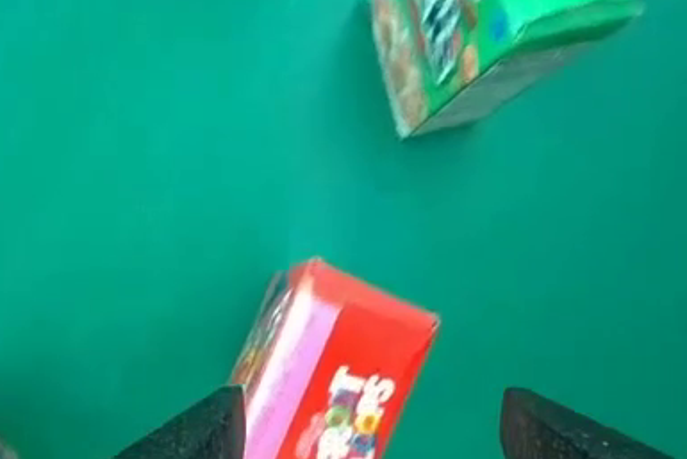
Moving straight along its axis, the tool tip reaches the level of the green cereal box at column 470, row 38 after 11 centimeters.
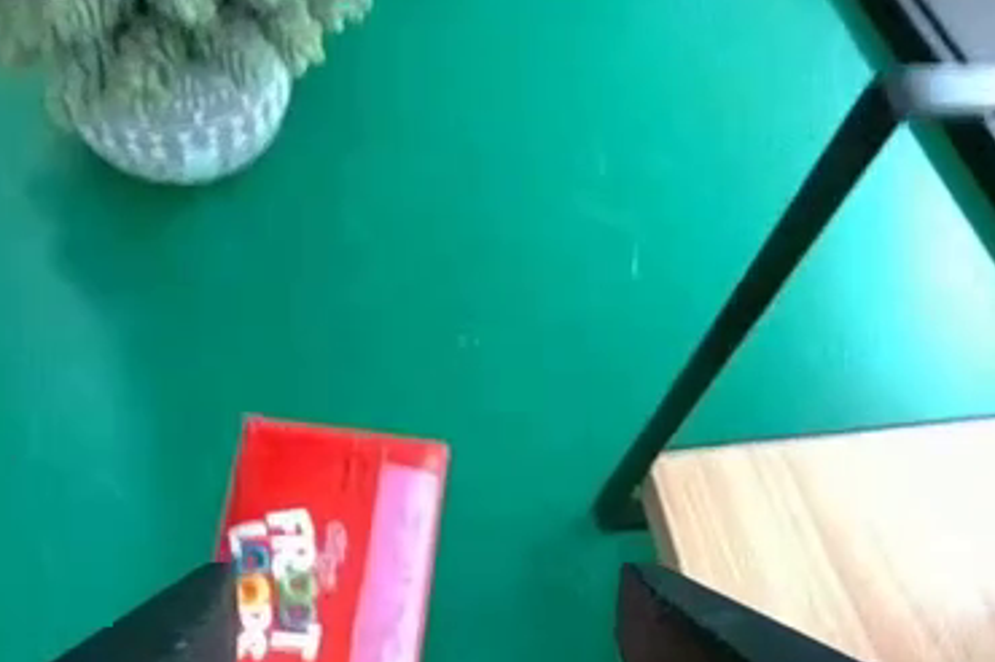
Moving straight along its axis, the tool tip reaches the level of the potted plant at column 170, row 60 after 21 centimeters.
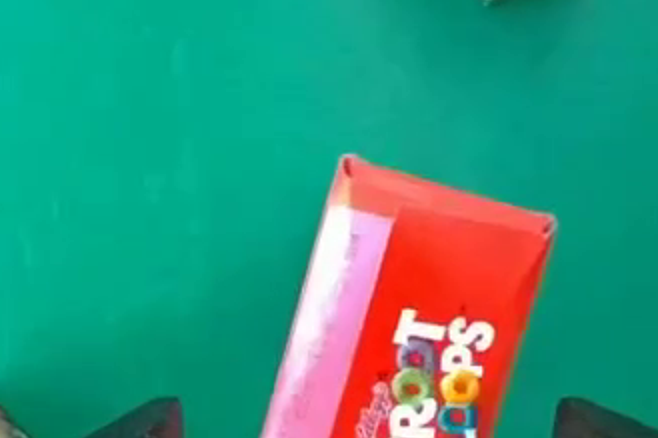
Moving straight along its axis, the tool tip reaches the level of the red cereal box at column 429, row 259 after 2 centimeters.
